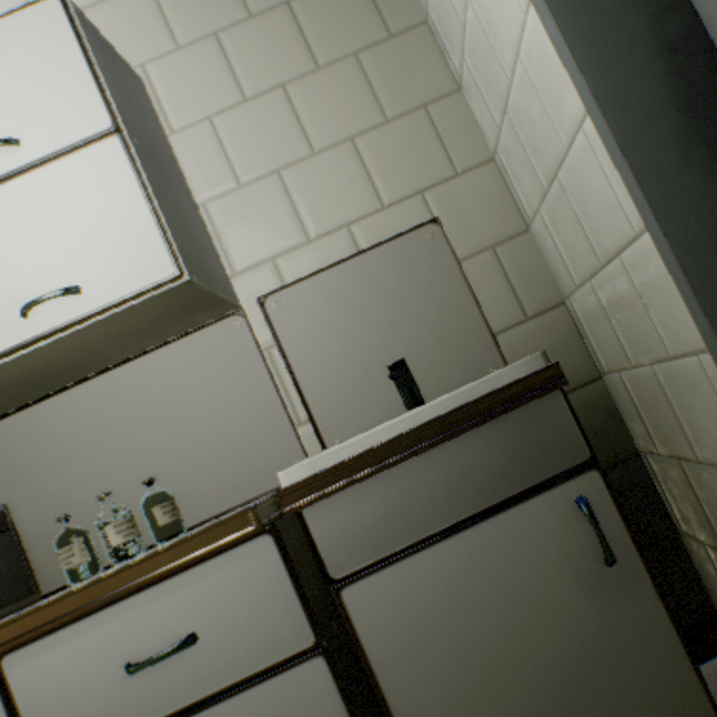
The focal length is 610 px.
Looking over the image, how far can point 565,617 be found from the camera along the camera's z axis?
1.18 metres

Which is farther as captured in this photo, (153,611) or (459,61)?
(459,61)

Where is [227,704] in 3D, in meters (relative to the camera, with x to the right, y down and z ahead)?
(-0.25, 0.68, 1.25)

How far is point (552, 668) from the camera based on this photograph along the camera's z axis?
1175 millimetres

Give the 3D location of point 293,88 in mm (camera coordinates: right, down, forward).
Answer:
(-192, -853, 1953)

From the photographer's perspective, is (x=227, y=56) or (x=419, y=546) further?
(x=227, y=56)

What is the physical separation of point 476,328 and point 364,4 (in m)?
1.10

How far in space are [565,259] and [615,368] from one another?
1.08 feet

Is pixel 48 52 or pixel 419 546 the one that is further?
pixel 48 52

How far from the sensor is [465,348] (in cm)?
180

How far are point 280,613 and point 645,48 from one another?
1269 mm

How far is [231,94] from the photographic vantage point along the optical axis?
198cm

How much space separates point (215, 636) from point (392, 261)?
1102 millimetres

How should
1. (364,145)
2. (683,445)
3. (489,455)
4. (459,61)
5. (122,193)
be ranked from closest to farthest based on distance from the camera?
1. (489,455)
2. (683,445)
3. (122,193)
4. (459,61)
5. (364,145)

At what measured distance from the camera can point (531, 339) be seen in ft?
5.86

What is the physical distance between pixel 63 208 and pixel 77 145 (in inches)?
6.2

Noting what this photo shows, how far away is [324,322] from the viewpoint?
186 centimetres

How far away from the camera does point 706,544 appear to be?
4.93ft

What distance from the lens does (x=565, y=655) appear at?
117 cm

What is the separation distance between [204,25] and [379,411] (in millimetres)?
1351

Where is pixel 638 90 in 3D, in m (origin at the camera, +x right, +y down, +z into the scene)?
(0.50, -0.48, 1.02)

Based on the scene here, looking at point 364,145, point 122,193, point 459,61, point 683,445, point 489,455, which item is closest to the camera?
point 489,455

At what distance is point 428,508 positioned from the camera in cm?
122
